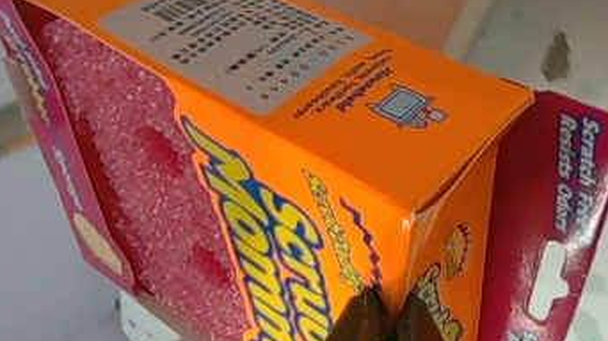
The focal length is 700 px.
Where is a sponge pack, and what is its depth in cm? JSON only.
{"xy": [267, 141], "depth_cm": 12.5}
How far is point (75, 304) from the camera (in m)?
0.804
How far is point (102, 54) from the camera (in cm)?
14.8
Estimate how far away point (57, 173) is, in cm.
20.1
